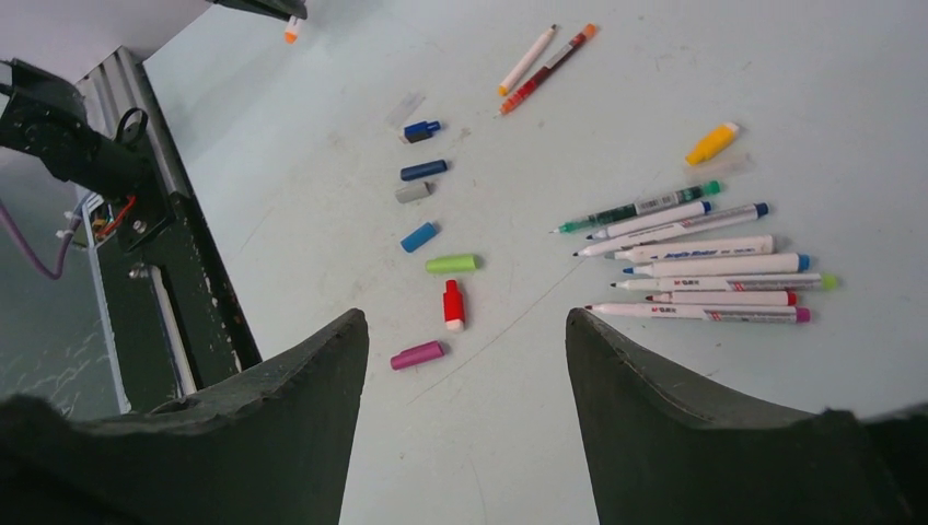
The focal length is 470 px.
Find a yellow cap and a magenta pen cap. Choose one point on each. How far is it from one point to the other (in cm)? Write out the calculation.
Yellow cap: pixel (717, 141), depth ≈ 34.1 cm
Magenta pen cap: pixel (414, 356), depth ≈ 35.7 cm
Offset in the image plane ≈ 27.3 cm
Depth offset = 35.7 - 34.1 = 1.6 cm
Distance = sqrt(offset in the image plane^2 + depth offset^2) = sqrt(27.3^2 + 1.6^2) = 27.3 cm
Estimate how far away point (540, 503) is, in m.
0.30
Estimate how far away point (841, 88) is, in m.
0.34
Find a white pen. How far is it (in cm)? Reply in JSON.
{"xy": [732, 246], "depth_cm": 31.2}
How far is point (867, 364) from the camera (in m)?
0.27
